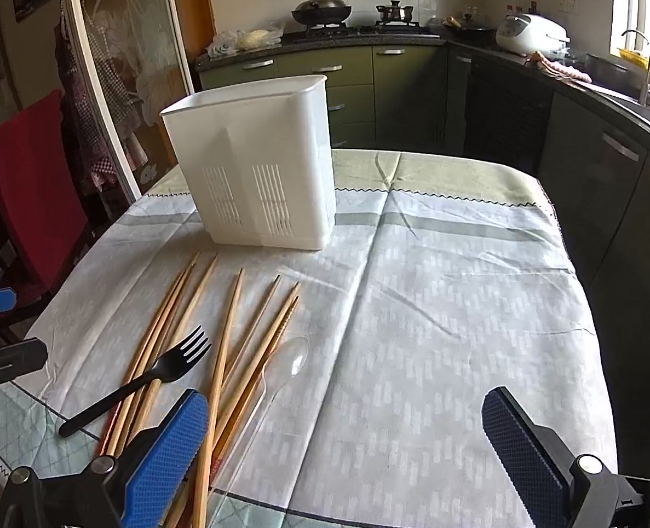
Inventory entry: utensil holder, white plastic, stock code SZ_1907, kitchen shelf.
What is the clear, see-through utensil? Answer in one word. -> Spoon
Let me know the depth of the spot at (224,102). Give it in inches. -> 9.2 inches
How far off is the black plastic fork near (147,378) from whoever took this picture, in inches? -> 9.1 inches
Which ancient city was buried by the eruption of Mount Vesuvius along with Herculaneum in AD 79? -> Pompeii
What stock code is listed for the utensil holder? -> The stock code listed for the utensil holder is SZ_1907.
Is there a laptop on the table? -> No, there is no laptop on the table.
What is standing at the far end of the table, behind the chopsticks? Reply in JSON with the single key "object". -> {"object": "white plastic container"}
